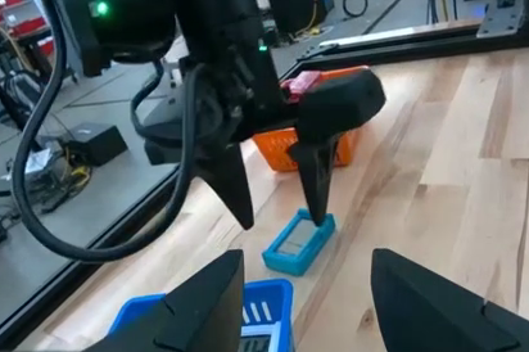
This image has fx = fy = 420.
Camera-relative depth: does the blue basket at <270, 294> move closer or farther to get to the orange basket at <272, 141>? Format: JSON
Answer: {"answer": "farther"}
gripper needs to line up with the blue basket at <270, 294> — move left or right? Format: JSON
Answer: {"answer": "left"}
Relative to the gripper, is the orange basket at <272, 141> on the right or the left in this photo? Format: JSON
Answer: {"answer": "left"}
